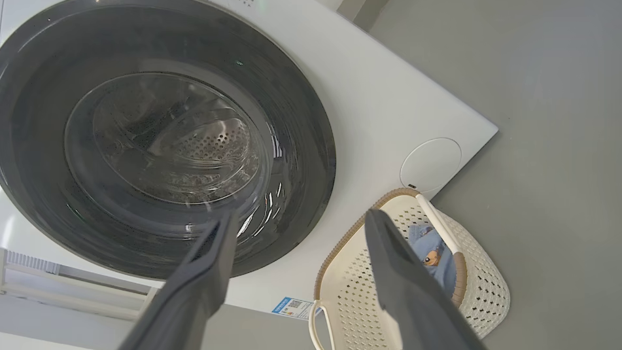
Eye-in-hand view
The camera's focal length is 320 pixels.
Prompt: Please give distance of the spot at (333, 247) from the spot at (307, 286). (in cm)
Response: 12.1 centimetres

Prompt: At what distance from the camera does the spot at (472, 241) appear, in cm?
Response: 47.0 centimetres

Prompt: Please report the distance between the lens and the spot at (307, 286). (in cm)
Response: 68.3 centimetres

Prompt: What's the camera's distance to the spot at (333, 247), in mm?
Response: 625 millimetres

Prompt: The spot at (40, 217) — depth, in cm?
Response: 44.4 centimetres

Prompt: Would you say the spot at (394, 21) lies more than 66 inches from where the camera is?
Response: nope

